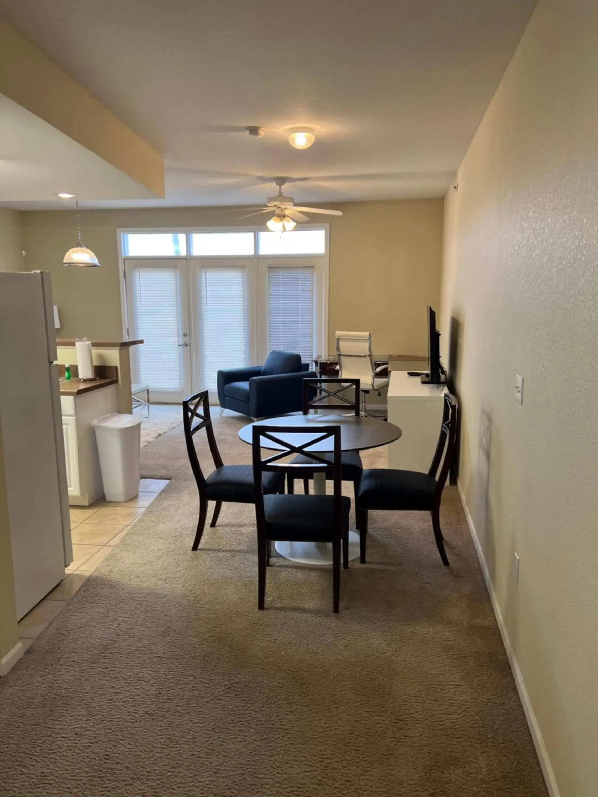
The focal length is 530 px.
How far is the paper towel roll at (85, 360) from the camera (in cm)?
411.3
